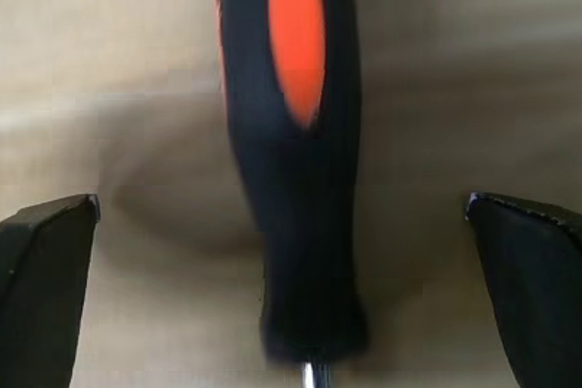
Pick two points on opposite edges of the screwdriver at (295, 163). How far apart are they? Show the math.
Actual span ≈ 2.0 cm
Endpoints: (239, 168), (356, 159)
Apparent span = √((356 - 239)² + (168 - 159)²) = 117 px
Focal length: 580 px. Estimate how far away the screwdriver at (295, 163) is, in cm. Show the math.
Depth = focal length × actual span / apparent span = 580 × 2.0 / 117 = 9.9 cm
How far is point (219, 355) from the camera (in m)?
0.109
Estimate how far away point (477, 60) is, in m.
0.111
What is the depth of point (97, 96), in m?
0.119
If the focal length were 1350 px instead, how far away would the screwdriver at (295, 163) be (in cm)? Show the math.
Depth = focal length × actual span / apparent span = 1350 × 2.0 / 117 = 23.1 cm
